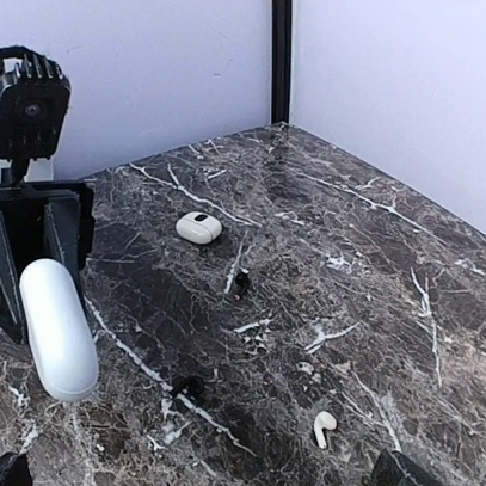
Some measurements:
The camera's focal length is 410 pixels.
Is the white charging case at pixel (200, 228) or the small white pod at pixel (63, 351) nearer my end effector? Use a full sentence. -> From the fingertips, the nearer of the white charging case at pixel (200, 228) and the small white pod at pixel (63, 351) is the small white pod.
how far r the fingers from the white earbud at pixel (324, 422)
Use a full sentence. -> The white earbud at pixel (324, 422) sits 0.24 m from the gripper's fingertips.
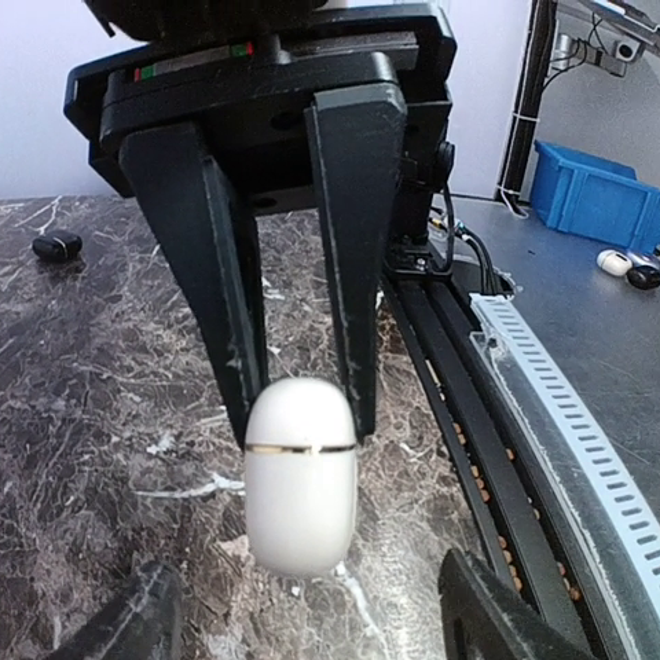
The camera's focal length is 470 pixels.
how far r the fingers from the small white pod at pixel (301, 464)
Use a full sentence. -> The small white pod at pixel (301, 464) sits 0.03 m from the gripper's fingertips.
